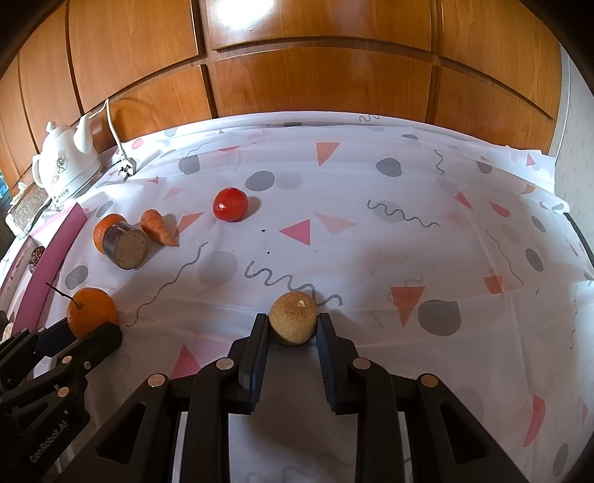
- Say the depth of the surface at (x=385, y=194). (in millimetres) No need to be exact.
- 198 millimeters
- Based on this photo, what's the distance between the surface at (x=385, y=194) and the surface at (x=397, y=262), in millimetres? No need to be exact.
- 83 millimeters
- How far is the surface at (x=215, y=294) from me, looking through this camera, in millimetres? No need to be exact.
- 139 millimeters
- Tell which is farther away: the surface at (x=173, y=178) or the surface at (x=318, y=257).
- the surface at (x=173, y=178)
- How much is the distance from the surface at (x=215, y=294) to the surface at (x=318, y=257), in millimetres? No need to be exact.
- 72 millimeters
